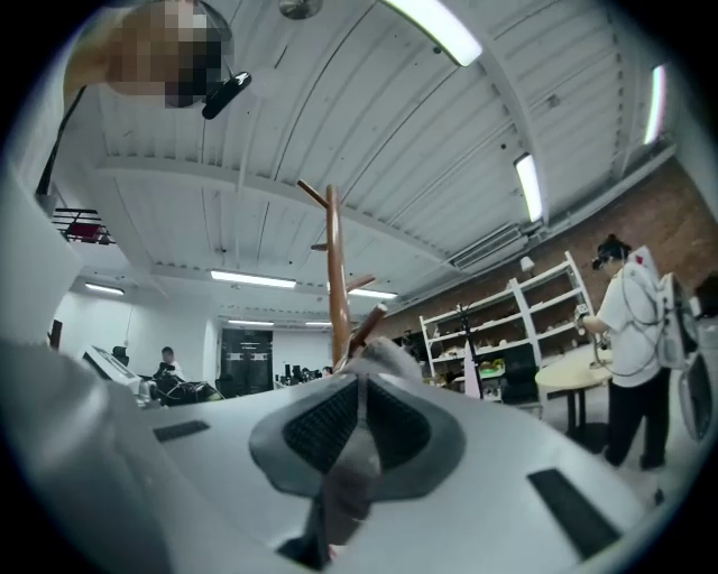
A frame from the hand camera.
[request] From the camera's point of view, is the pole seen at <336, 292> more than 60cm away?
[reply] No
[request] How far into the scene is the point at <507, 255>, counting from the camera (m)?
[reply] 2.558
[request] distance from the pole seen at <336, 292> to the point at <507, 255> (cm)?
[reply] 365.9
